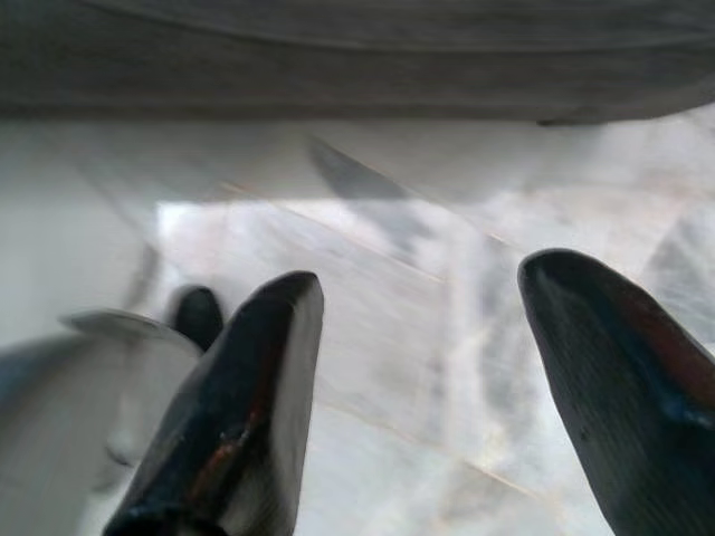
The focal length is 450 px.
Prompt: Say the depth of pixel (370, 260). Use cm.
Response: 66.1

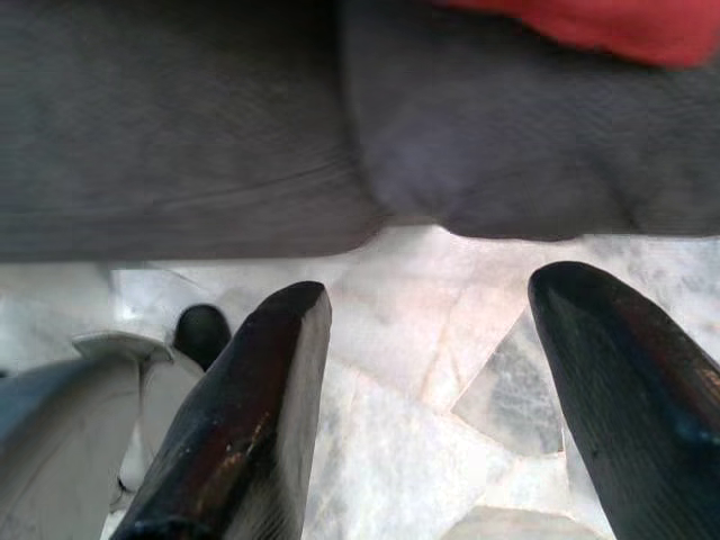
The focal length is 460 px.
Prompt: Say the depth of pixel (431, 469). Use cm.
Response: 65.4

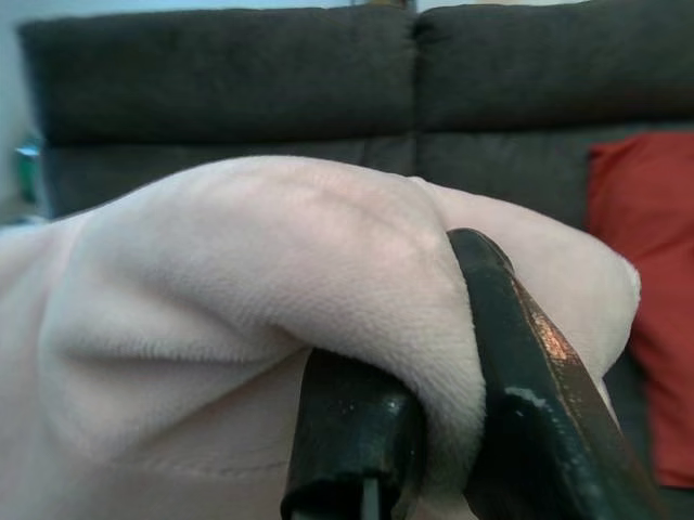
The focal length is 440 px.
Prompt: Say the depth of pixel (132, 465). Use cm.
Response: 7.8

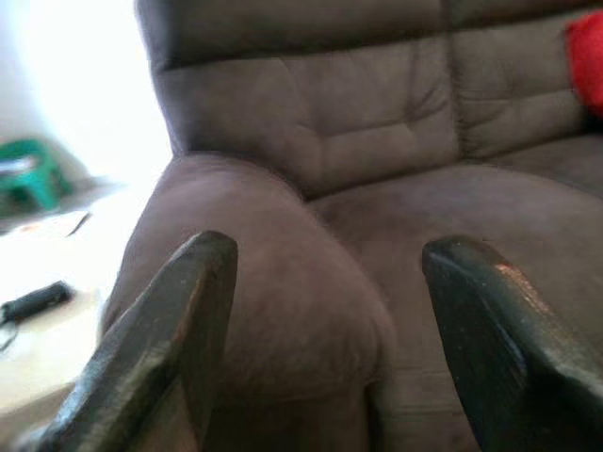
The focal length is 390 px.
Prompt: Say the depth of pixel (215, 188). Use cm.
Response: 54.7

